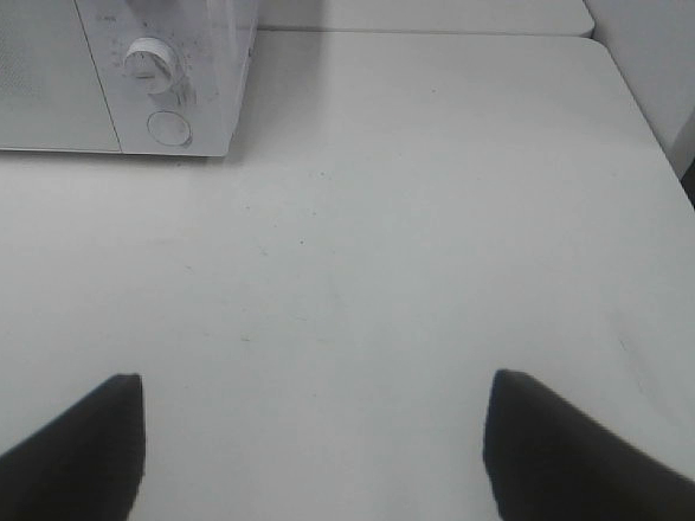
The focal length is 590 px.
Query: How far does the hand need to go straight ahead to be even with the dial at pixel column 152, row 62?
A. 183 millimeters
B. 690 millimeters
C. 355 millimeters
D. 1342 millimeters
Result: C
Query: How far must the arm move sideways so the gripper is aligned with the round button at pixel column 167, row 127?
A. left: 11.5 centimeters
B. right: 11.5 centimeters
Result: A
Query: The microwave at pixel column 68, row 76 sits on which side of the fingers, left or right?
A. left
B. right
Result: A
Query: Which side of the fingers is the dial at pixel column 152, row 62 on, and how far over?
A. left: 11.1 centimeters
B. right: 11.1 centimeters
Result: A
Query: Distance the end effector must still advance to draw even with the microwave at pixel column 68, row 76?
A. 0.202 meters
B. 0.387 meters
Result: B
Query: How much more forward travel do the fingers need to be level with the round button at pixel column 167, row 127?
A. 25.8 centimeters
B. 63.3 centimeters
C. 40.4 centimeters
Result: C
